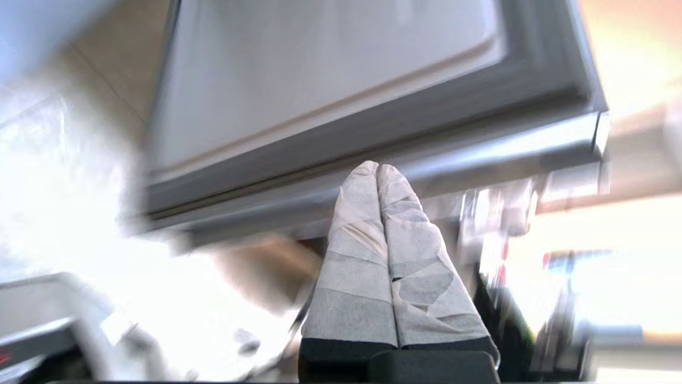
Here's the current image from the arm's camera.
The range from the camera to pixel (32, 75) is 70.7cm.
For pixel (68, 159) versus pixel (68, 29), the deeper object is pixel (68, 159).
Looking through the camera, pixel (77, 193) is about 84.0cm away.
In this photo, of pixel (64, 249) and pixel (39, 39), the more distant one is pixel (64, 249).
